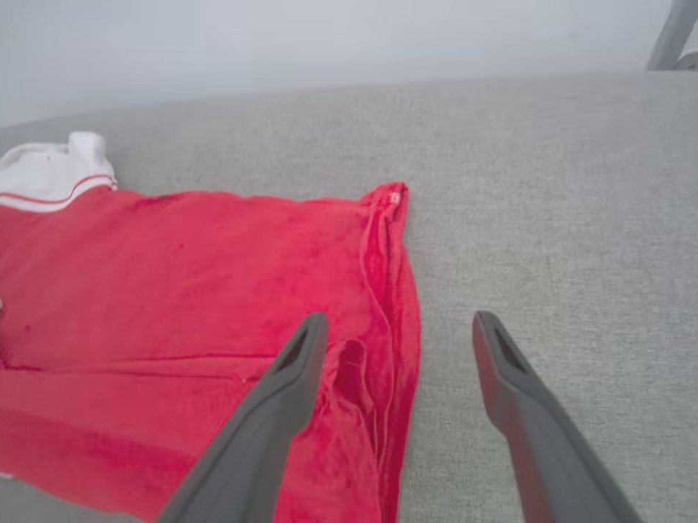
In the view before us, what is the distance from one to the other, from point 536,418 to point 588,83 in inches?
13.82

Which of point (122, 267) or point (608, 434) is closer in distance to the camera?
point (608, 434)

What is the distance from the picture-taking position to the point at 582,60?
0.441 metres

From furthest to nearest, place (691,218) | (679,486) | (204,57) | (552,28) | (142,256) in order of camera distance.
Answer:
(204,57), (552,28), (142,256), (691,218), (679,486)

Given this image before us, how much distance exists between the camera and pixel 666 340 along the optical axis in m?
0.178

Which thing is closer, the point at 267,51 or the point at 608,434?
the point at 608,434

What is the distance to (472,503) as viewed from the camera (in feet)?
0.556

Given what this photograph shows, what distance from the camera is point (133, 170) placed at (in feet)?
1.177

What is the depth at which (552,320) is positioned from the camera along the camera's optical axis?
19.7 cm

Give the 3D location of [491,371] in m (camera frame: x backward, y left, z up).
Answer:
(-0.085, -0.035, -0.027)

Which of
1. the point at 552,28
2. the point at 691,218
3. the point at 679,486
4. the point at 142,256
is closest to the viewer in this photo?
the point at 679,486

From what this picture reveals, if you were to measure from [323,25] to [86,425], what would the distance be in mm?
492

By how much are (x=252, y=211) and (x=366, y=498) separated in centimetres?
20.4

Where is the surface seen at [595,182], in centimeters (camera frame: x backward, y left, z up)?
(-23.9, -17.6, 5.7)

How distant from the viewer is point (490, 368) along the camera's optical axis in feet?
0.284

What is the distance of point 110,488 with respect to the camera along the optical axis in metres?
0.204

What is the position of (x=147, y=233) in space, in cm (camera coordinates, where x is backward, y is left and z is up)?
(-29.7, 15.5, 2.2)

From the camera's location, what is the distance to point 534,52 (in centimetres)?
44.6

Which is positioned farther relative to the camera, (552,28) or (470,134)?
(552,28)

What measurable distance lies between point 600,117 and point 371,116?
0.195 m

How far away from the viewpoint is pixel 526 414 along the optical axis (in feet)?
0.226

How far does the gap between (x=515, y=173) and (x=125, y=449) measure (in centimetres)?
30.1

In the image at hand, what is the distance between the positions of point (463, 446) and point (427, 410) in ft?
0.082
